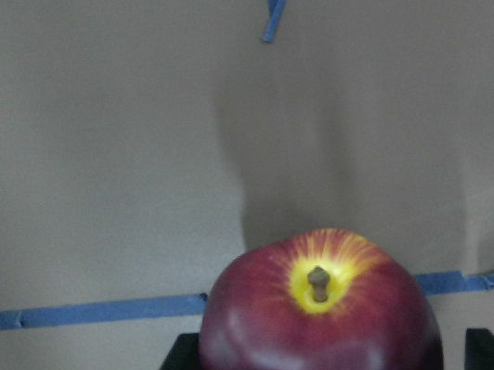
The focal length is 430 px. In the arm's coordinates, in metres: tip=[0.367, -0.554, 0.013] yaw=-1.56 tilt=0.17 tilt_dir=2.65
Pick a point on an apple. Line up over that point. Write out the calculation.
Apple: at (317, 322)
Going straight down, the gripper lands at: (331, 316)
Gap right in the image: about -0.003 m
Gap up in the image: about 0.028 m
Image right, in the arm's axes = (cos(yaw), sin(yaw)) = (cos(-1.56), sin(-1.56)) = (0.011, -1.000)
Image up, in the arm's axes = (-sin(yaw), cos(yaw)) = (1.000, 0.011)
Move = gap right * image right + gap up * image up = -0.003 * (0.011, -1.000) + 0.028 * (1.000, 0.011) = (0.028, 0.003) m
Target = tip + move = (0.367, -0.554) + (0.028, 0.003) = (0.395, -0.551) m
Distance to move = sqrt(0.028^2 + 0.003^2) = 0.028 m
Lined up before the move (within 0.02 m)? 0.028 >= 0.02, so no
